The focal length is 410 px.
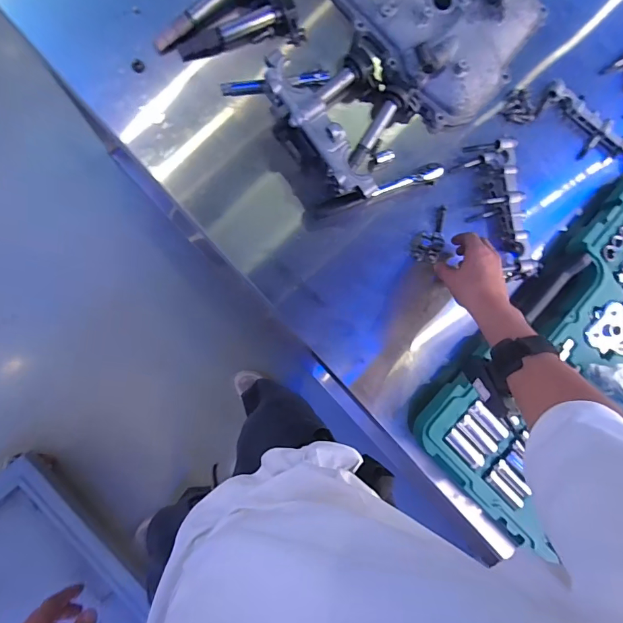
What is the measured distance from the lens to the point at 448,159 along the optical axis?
598 millimetres

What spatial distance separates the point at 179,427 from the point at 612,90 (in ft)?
4.66

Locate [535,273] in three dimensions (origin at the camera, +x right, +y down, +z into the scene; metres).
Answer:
(0.329, -0.056, 0.598)

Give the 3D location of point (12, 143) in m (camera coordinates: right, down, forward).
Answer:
(-0.807, -0.454, 1.100)

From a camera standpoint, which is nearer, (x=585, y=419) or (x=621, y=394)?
(x=585, y=419)

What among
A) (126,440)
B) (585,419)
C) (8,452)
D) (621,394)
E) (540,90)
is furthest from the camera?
(126,440)

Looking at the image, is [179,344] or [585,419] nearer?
[585,419]

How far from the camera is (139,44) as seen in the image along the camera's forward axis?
529mm

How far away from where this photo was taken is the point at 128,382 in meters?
1.41

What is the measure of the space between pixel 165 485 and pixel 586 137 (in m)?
1.43

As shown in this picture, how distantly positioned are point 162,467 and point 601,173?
140.9cm

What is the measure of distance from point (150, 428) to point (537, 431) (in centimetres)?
132.7

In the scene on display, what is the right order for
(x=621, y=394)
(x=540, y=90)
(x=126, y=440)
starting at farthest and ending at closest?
(x=126, y=440)
(x=540, y=90)
(x=621, y=394)

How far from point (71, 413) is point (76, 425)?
0.04 m

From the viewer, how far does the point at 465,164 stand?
0.60 metres

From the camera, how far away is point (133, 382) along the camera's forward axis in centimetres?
141.3

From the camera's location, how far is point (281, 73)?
1.683 ft

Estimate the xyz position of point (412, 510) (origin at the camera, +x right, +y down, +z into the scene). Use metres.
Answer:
(0.272, 0.537, 1.098)

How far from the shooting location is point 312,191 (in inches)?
23.07

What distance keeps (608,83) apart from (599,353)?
1.448ft

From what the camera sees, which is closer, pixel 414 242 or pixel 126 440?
pixel 414 242

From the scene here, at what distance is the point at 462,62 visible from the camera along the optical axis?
0.56 meters

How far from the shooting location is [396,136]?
610 millimetres
